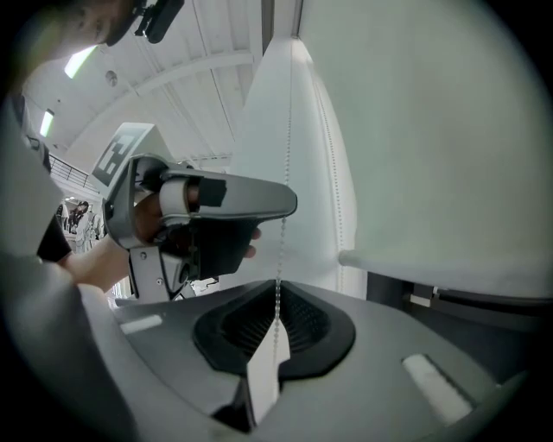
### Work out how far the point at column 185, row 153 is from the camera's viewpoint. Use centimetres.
Maybe 231.6 cm.

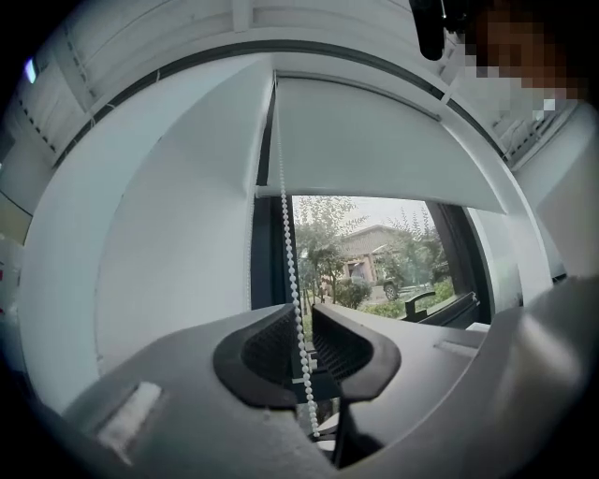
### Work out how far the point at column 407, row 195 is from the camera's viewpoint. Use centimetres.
Maybe 28.8 cm.

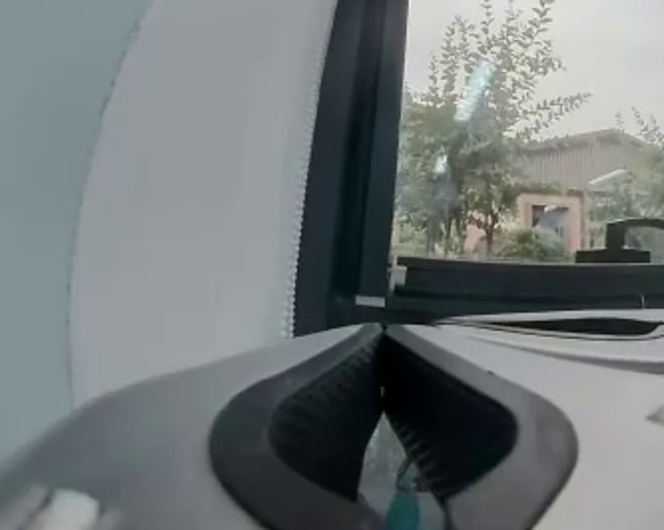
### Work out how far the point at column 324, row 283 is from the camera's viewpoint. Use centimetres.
Maybe 29.9 cm.

